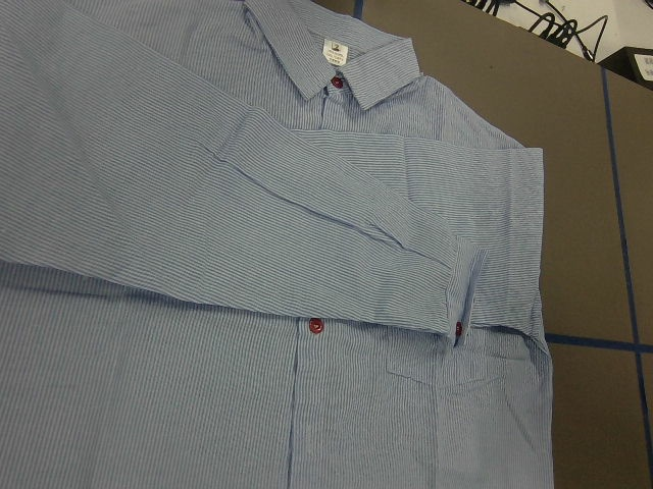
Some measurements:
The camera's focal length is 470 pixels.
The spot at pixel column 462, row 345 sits 17.5 in from the camera.
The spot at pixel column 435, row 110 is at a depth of 20.4 in.
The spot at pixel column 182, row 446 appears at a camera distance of 13.1 in.
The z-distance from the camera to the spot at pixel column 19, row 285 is 12.3 in.
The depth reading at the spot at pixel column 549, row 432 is 18.8 in.
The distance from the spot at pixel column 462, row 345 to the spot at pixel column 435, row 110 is 10.0 in.
